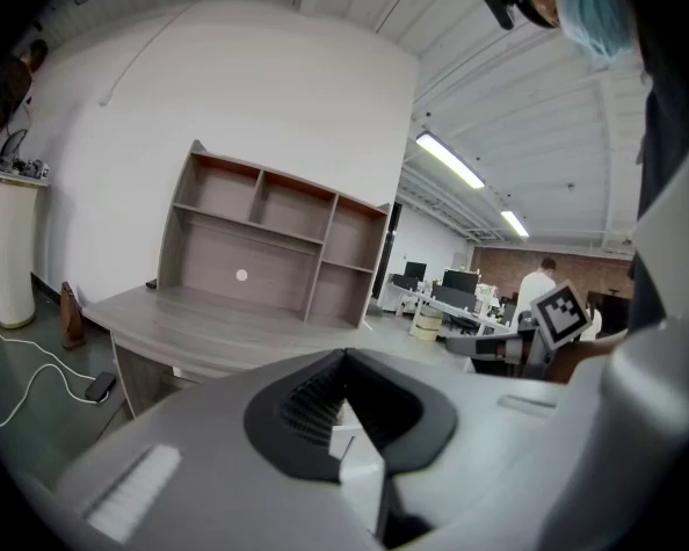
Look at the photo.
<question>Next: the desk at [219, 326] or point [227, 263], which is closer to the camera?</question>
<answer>The desk at [219, 326]</answer>
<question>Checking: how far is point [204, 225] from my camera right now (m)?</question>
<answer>0.596m</answer>
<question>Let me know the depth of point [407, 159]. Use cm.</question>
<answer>216.8cm</answer>
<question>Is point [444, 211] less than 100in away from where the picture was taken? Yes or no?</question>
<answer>No</answer>
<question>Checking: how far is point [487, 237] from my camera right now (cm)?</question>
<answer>395.5cm</answer>
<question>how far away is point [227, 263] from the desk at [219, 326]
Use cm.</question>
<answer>31.8cm</answer>
